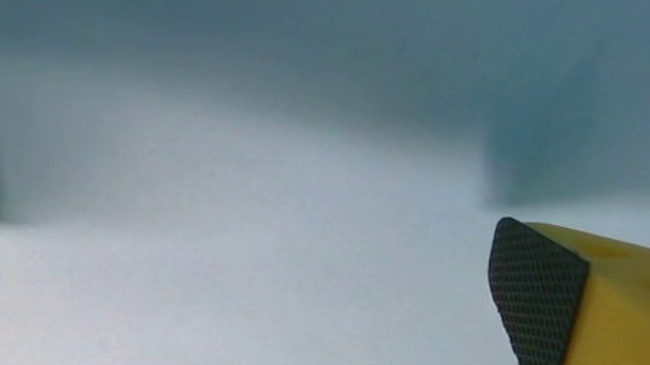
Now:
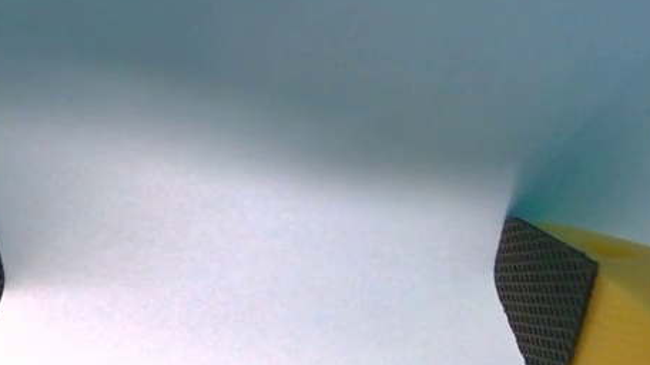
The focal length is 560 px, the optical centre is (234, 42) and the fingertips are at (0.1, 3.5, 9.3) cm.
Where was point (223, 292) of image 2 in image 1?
[213, 255]
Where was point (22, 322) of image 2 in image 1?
[29, 283]
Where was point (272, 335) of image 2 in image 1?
[258, 299]
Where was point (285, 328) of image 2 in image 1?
[270, 291]
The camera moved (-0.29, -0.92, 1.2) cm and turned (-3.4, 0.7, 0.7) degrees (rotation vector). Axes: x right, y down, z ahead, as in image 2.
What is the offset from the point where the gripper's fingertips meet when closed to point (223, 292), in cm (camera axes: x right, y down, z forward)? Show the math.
In image 1: (213, 255)
Lens distortion: small
Corrected for the turn = (213, 255) rotated by (3.4, -0.7, -0.7) degrees = (209, 218)
Disparity in y = 218 − 292 = -74 px
Pixels from centre = 218 − 42 = 176 px
Depth = (focal length × move down − pixels from centre × move ahead) ÷ disparity = (560 × (-0.92) − 176 × 1.2) ÷ (-74) = (-515.2 − 211.2) ÷ (-74) = -726.4 ÷ (-74) = 9.8 cm
Right of the camera = (x − centre x) × depth ÷ focal length = (223 − 234) × 9.8 ÷ 560 = -0.2 cm
Down from the camera = (y − centre y) × depth ÷ focal length = (292 − 42) × 9.8 ÷ 560 = 4.4 cm
Offset = (right, down, depth) − fingertips = (-0.2, 4.4, 9.8) − (0.1, 3.5, 9.3) = (-0.3, 0.9, 0.5) cm
Between the fingers? maybe
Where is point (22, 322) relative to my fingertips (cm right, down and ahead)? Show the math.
In image 1: (29, 283)
Lens distortion: small
Corrected for the turn = (29, 283) rotated by (3.4, -0.7, -0.7) degrees = (29, 248)
Disparity in y = 248 − 322 = -74 px
Pixels from centre = 248 − 42 = 206 px
Depth = (focal length × move down − pixels from centre × move ahead) ÷ disparity = (560 × (-0.92) − 206 × 1.2) ÷ (-74) = (-515.2 − 247.2) ÷ (-74) = -762.4 ÷ (-74) = 10.3 cm
Right of the camera = (x − centre x) × depth ÷ focal length = (22 − 234) × 10.3 ÷ 560 = -3.9 cm
Down from the camera = (y − centre y) × depth ÷ focal length = (322 − 42) × 10.3 ÷ 560 = 5.2 cm
Offset = (right, down, depth) − fingertips = (-3.9, 5.2, 10.3) − (0.1, 3.5, 9.3) = (-4.0, 1.7, 1.0) cm
Between the fingers? no
